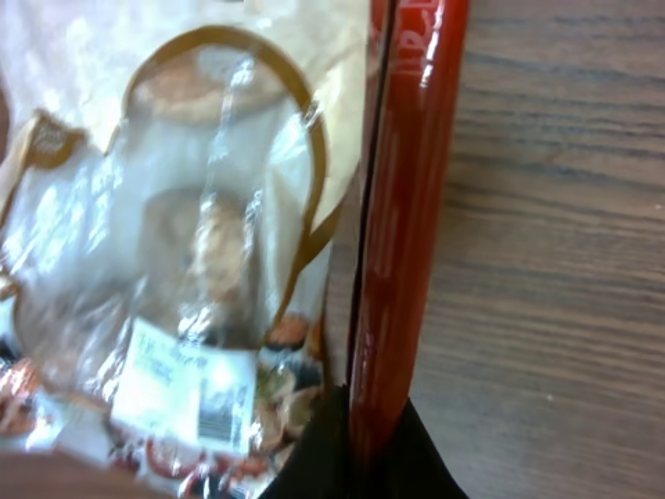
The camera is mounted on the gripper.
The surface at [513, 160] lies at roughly 14.1 cm from the camera.
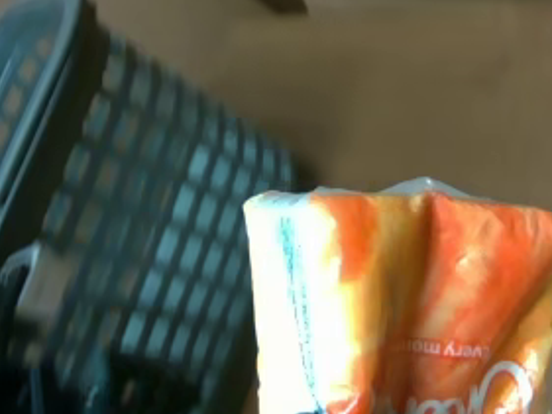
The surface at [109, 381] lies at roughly 35.8 cm from the camera.
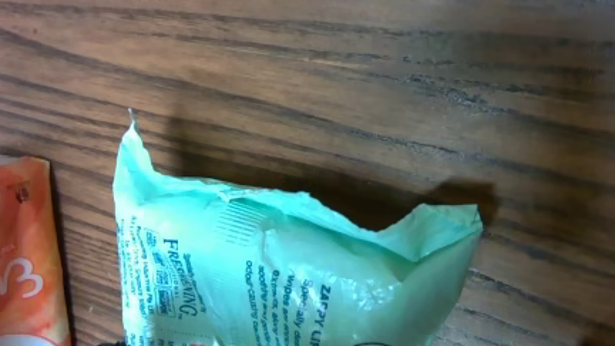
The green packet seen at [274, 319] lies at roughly 8.4 cm from the camera.
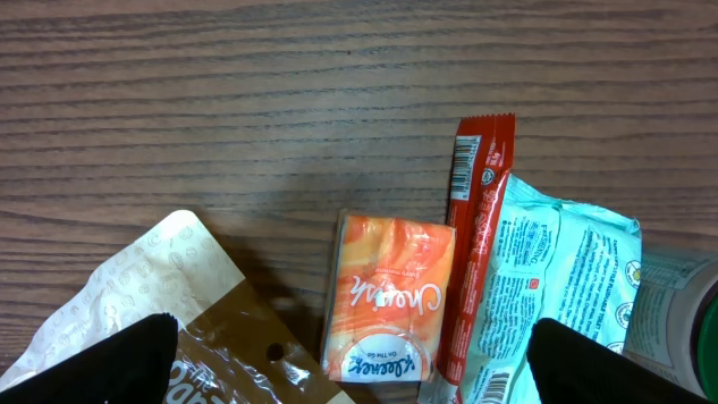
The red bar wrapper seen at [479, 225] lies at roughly 16.7 cm from the camera.
